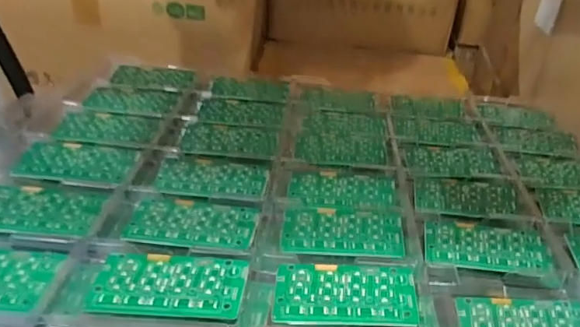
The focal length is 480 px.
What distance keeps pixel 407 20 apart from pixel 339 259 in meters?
1.18

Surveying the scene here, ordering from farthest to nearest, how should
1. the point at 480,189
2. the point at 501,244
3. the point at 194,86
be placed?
the point at 194,86 > the point at 480,189 > the point at 501,244

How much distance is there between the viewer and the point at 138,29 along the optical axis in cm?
93.0

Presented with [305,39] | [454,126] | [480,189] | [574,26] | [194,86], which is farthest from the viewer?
[305,39]

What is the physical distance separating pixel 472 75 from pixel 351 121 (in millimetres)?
1039

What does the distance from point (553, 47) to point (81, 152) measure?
868mm

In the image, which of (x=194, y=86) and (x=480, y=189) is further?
(x=194, y=86)

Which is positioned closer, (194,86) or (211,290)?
(211,290)

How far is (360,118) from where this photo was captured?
55.9 centimetres

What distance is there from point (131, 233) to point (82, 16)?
680mm

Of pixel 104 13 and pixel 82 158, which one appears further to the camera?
pixel 104 13

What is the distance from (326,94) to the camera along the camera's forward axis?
620mm

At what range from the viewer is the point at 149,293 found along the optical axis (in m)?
0.32

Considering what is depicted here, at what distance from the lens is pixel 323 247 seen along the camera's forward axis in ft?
1.18

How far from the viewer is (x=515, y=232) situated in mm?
373

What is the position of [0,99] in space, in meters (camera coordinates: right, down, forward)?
(-0.299, -0.064, 0.556)

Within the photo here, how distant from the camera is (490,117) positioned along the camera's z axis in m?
0.59

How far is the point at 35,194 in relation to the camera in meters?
0.40

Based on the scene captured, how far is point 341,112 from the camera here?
57.2cm

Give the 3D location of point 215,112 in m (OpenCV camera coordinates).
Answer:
(-0.079, -0.055, 0.551)

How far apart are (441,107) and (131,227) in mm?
412

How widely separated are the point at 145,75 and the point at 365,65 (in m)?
0.87

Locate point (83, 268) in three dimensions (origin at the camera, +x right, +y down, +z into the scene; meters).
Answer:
(-0.139, 0.072, 0.345)
